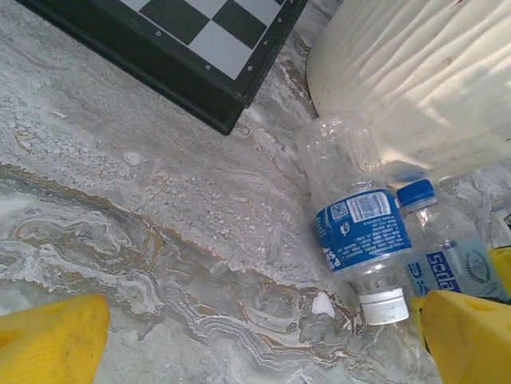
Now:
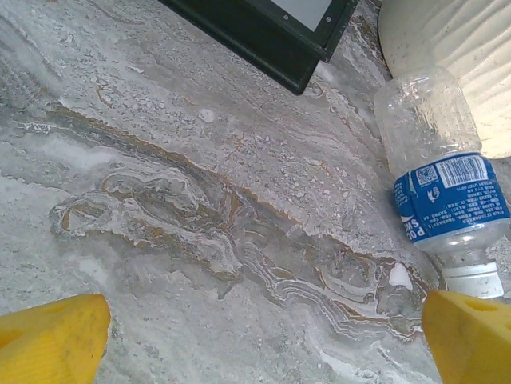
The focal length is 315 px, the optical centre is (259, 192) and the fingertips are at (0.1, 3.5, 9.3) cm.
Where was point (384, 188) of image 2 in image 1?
[309, 220]
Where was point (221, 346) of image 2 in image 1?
out of view
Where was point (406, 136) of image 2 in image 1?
[323, 174]
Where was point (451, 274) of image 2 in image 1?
[365, 300]
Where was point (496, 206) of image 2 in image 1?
[397, 238]
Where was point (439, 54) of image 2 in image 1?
[354, 100]
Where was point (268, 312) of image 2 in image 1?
[190, 350]
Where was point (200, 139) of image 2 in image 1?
[124, 182]
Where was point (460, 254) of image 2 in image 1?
[373, 281]
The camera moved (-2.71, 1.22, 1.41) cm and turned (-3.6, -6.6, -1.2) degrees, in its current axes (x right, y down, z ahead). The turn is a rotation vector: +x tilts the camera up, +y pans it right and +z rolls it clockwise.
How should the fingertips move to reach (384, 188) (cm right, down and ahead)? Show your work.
In image 1: (309, 220)
Lens distortion: small
Corrected for the turn = (309, 220) rotated by (3.6, 6.6, 1.2) degrees = (346, 202)
Disparity in x = 346 - 384 = -38 px
Pixels from centre = 346 - 259 = 87 px
Depth = (focal length * move right - pixels from centre * move ahead) / disparity = (315 * (-2.71) - 87 * 1.41) / (-38) = (-853.65 - 122.67) / (-38) = -976.32 / (-38) = 25.7 cm
Right of the camera = (x - centre x) * depth / focal length = (384 - 259) * 25.7 / 315 = 10.2 cm
Down from the camera = (y - centre y) * depth / focal length = (188 - 192) * 25.7 / 315 = -0.3 cm
Offset = (right, down, depth) - fingertips = (10.2, -0.3, 25.7) - (0.1, 3.5, 9.3) = (10.1, -3.8, 16.4) cm
Between the fingers? no
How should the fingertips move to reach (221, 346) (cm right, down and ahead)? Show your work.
In image 1: out of view, so can't triangulate
Estimated depth: about 16.9 cm
Right of the camera = (x - centre x) * depth / focal length = (221 - 259) * 16.9 / 315 = -2.0 cm
Down from the camera = (y - centre y) * depth / focal length = (346 - 192) * 16.9 / 315 = 8.3 cm
Offset = (right, down, depth) - fingertips = (-2.0, 8.3, 16.9) - (0.1, 3.5, 9.3) = (-2.1, 4.8, 7.6) cm
Between the fingers? no
